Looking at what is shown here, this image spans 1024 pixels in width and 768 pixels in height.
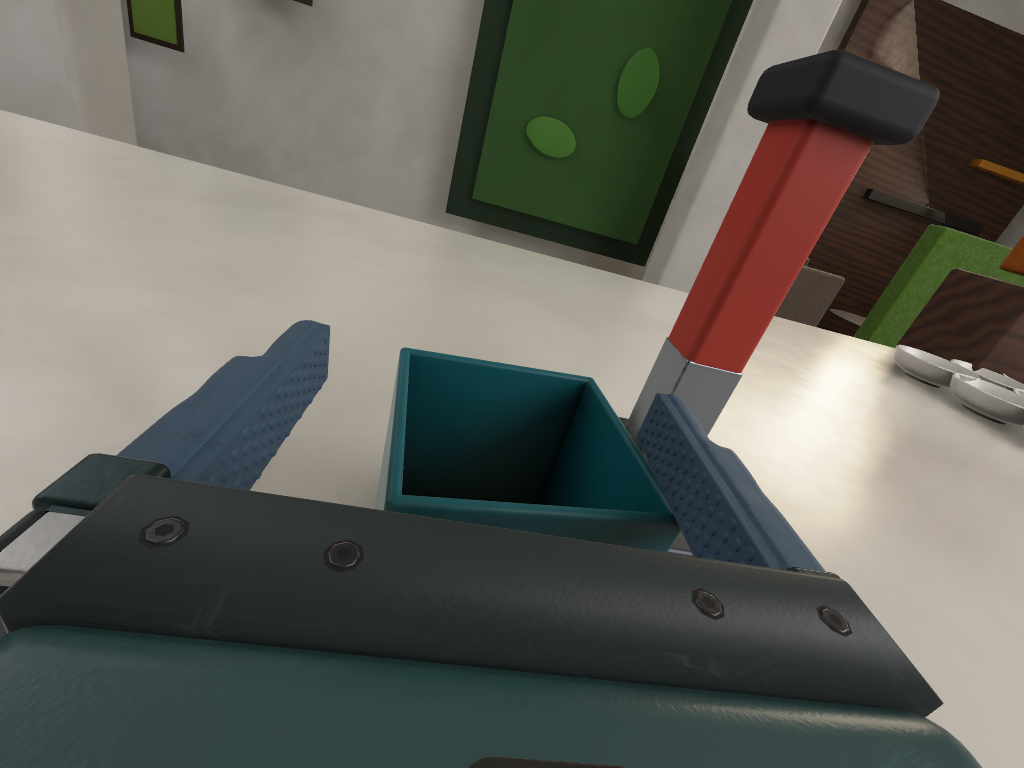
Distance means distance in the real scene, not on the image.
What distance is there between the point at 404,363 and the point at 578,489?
0.093 meters

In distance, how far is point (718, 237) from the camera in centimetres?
24.4

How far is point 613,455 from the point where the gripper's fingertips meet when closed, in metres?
0.056

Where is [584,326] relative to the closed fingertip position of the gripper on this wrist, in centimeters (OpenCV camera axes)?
(10.0, -7.5, 42.6)

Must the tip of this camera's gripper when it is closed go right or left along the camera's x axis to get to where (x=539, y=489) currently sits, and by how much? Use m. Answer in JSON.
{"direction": "right", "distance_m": 0.020}

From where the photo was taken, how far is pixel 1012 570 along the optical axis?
33.7 cm

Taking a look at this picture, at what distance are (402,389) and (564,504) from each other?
0.325ft

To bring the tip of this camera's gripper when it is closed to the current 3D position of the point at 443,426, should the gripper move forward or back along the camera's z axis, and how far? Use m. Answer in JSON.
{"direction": "forward", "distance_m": 0.048}

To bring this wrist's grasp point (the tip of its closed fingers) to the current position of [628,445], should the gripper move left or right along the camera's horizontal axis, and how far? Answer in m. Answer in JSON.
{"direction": "right", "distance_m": 0.048}

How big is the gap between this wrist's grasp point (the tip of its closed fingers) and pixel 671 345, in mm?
157

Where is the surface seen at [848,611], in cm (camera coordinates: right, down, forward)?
(5.2, 3.5, 6.8)

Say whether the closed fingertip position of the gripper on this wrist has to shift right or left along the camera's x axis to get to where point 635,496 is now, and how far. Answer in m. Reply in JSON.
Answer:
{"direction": "right", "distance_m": 0.048}

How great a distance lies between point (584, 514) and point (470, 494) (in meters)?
0.112

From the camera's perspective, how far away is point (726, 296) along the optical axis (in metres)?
0.231

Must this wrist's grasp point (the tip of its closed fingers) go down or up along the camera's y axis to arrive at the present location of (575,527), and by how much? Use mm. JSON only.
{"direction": "down", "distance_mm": 40}

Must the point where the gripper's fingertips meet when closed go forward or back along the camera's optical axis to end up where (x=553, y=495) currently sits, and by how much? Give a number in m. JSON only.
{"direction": "forward", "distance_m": 0.068}

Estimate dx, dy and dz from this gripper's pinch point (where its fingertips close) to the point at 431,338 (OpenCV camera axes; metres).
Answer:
(-0.071, -0.044, 0.270)

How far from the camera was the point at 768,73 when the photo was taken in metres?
0.213

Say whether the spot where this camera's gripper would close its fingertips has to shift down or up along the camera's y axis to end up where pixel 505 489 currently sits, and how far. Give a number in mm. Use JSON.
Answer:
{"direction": "down", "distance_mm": 54}

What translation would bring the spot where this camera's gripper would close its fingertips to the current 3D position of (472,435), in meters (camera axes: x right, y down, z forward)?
(-0.013, 0.024, 0.054)
